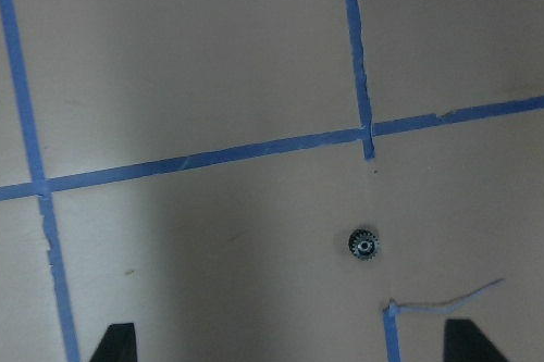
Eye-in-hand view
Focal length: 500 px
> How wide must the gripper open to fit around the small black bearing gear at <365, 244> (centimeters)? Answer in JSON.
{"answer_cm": 2.4}
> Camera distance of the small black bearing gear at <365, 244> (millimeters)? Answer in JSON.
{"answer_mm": 386}
